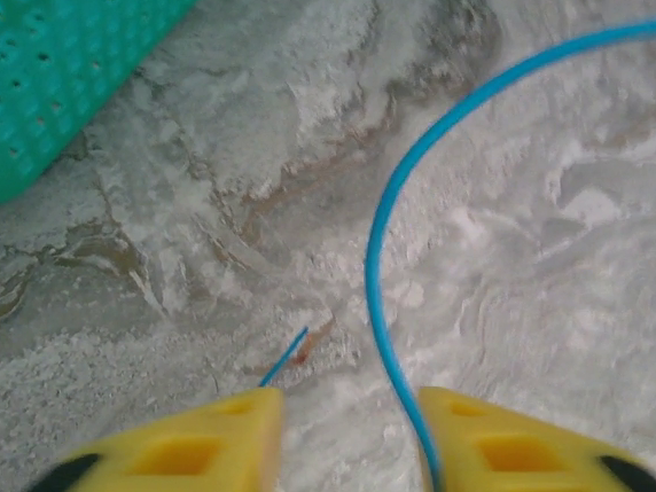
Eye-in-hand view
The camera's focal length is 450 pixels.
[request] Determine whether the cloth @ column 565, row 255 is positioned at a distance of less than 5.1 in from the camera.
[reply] No.
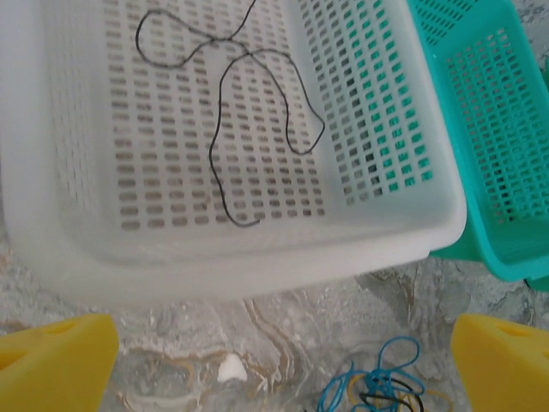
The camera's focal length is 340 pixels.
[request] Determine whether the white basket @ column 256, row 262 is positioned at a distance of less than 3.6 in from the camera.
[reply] No.
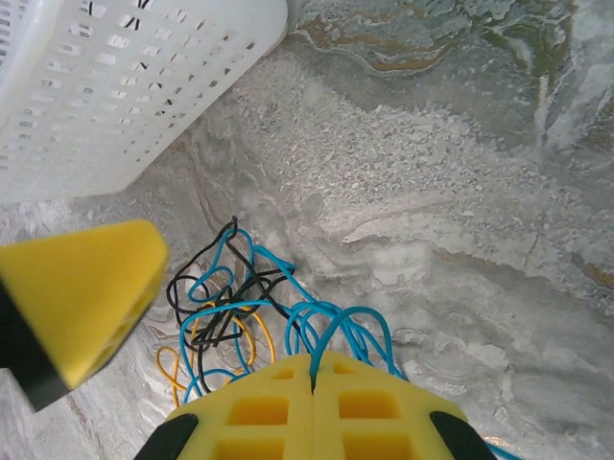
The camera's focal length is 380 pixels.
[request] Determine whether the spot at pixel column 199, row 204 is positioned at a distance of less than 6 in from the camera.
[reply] No.
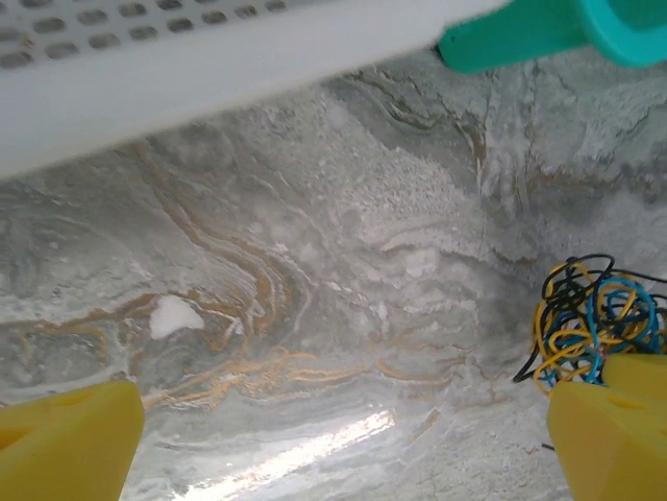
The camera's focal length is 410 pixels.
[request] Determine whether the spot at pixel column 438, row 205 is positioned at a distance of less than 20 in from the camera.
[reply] Yes.
